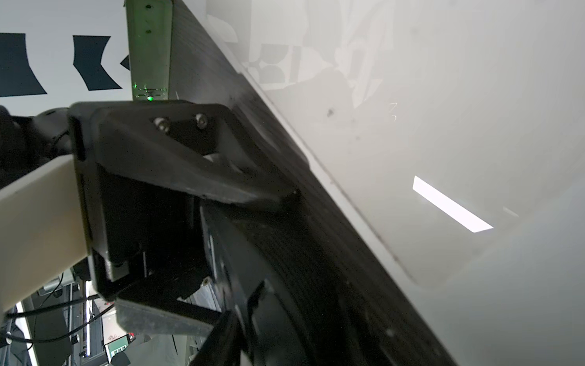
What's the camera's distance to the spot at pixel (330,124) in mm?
71

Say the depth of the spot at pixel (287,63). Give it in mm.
81

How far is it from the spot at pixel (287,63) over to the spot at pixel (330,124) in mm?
25

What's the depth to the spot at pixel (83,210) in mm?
127

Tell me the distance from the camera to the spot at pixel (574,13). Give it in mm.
30

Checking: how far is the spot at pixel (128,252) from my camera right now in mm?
134

